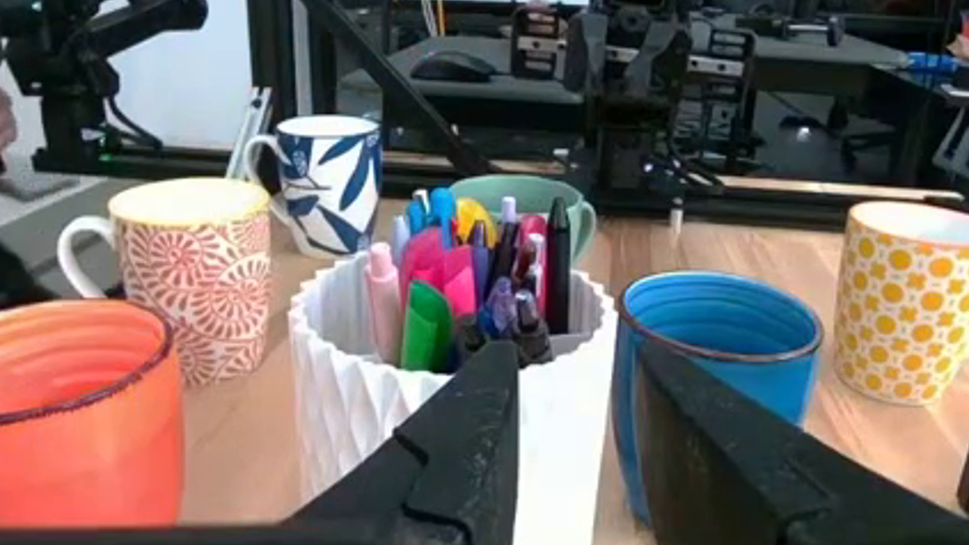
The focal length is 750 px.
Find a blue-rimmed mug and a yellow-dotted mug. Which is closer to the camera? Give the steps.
Blue-rimmed mug: pixel (727, 321), depth ~ 35.5 cm
Yellow-dotted mug: pixel (926, 255), depth ~ 40.3 cm
Depths: 35.5 < 40.3
Answer: blue-rimmed mug
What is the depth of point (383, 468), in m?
0.07
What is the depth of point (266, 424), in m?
0.40
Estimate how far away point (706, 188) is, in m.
0.77
